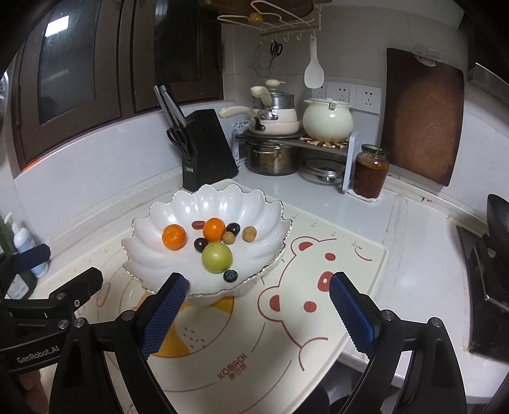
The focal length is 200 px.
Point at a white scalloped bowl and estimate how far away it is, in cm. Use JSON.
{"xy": [151, 262], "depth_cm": 30.2}
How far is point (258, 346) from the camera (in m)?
0.209
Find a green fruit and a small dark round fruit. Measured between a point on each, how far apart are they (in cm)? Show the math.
Green fruit: pixel (216, 256), depth: about 28.2 cm
Small dark round fruit: pixel (230, 275), depth: about 28.2 cm
Gap across the image: about 3.5 cm
Depth gap = 28.2 - 28.2 = 0.0 cm
Total distance = sqrt(gap across the image^2 + depth gap^2) = sqrt(3.5^2 + 0.0^2) = 3.5 cm
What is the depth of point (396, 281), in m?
0.272
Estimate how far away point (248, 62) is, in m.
0.576
